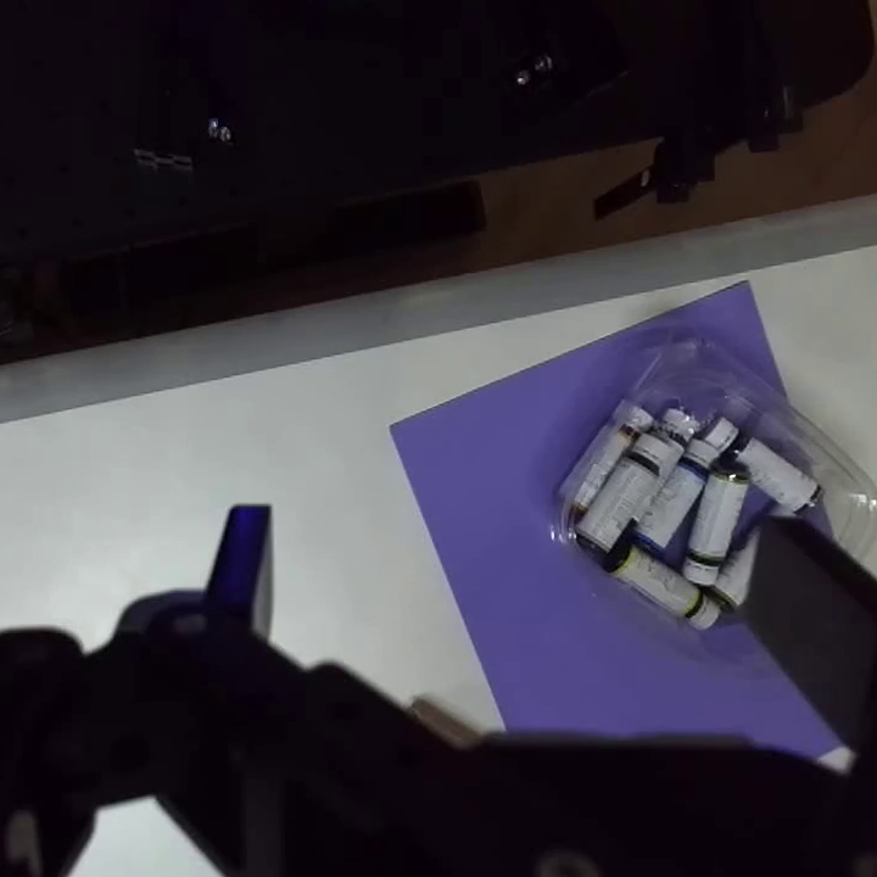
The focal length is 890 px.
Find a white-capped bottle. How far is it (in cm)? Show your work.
Location: (655, 452)
Opposite edges: (590, 541), (684, 413)
Size in the image = √((684 - 590)² + (541 - 413)²) = 159 px
Physical size ≈ 10.2 cm
Depth = focal length × physical size / size in the image = 890 × 10.2 / 159 = 57.1 cm
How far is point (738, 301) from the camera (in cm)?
59.0
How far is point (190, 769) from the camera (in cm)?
11.7
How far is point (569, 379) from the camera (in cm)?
57.9
